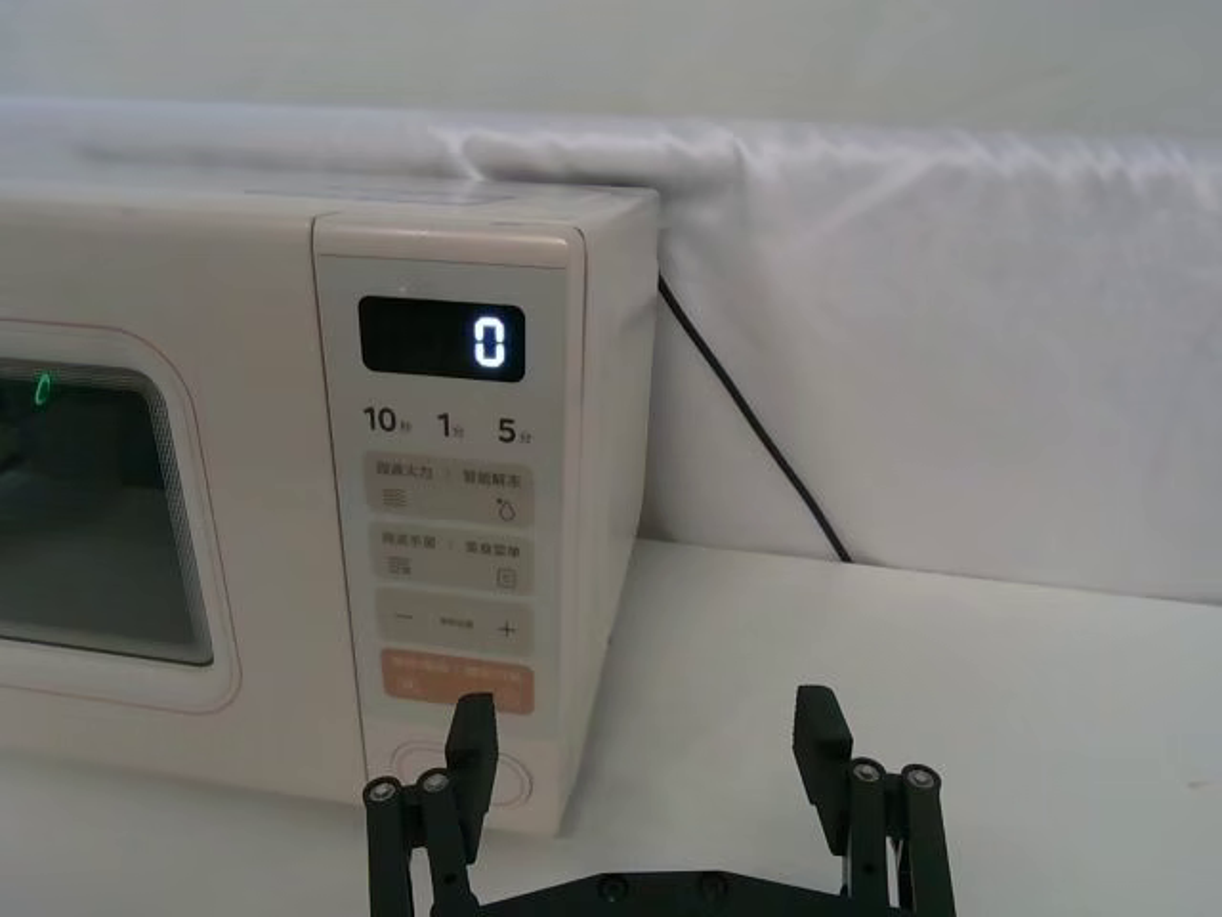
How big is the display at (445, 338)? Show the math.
Actual size ~ 5.1 cm
Edge pixels: (361, 333), (523, 344)
Apparent size = sqrt((523 - 361)**2 + (344 - 333)**2) = 162 px
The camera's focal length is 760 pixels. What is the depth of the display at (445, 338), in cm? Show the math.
Distance from the camera = focal length * actual size / apparent size = 760 * 5.1 / 162 = 23.9 cm
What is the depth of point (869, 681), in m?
0.435
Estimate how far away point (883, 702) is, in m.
0.418
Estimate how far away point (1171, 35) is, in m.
0.495
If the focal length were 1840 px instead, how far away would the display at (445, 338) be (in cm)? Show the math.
Distance from the camera = focal length * actual size / apparent size = 1840 * 5.1 / 162 = 57.9 cm
